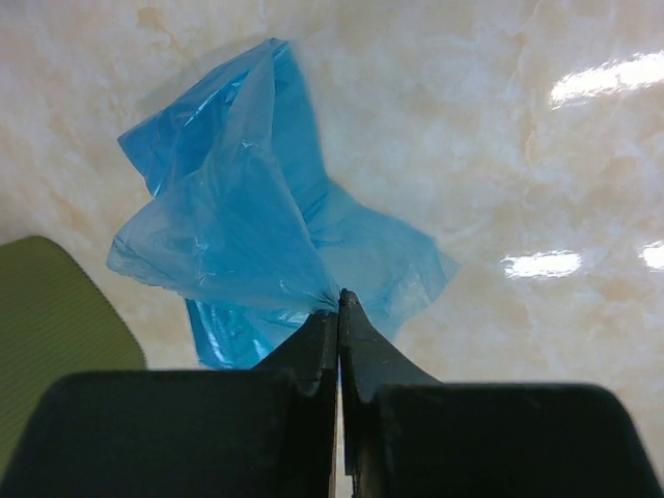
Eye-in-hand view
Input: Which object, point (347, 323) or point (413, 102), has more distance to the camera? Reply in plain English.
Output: Measured from the camera, the farther of point (347, 323) and point (413, 102) is point (413, 102).
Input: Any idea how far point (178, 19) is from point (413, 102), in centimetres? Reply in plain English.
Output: Going straight from point (178, 19) to point (413, 102) covers 15.7 centimetres.
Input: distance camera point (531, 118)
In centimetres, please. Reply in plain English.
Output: The distance from the camera to point (531, 118) is 20.0 centimetres.
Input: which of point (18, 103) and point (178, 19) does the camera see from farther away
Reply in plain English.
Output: Depth comparison of point (18, 103) and point (178, 19): the farther is point (18, 103).
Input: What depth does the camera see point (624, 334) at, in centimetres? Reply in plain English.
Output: The z-distance from the camera to point (624, 334) is 22.7 centimetres.
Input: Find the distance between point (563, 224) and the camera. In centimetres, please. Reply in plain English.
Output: In this image, the depth of point (563, 224) is roughly 21.5 centimetres.
